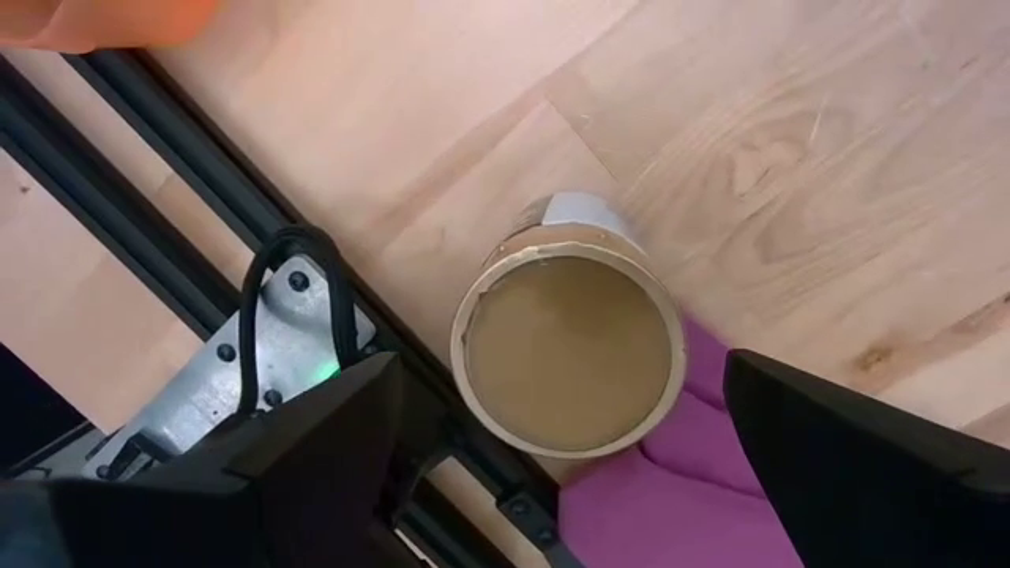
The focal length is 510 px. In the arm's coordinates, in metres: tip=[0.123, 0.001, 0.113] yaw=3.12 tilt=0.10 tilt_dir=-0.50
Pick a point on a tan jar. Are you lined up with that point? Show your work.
Tan jar: at (570, 351)
Where the gripper would land: (556, 340)
Error right in the picture ≈ 0.003 m
Error up in the picture ≈ -0.003 m
Picture right, in the arm's axes = (cos(yaw), sin(yaw)) = (cos(3.12), sin(3.12)) = (-1.000, 0.022)
Picture up, in the arm's axes = (-sin(yaw), cos(yaw)) = (-0.022, -1.000)
Move = error right × picture right + error up × picture up = 0.003 × (-1.000, 0.022) + (-0.003) × (-0.022, -1.000) = (-0.003, 0.003) m
New position = tip + move = (0.123, 0.001) + (-0.003, 0.003) = (0.120, 0.004) m
Distance to move = √((-0.003)² + 0.003²) = 0.004 m
Lined up (within 0.02 m)? 0.004 < 0.02, so yes
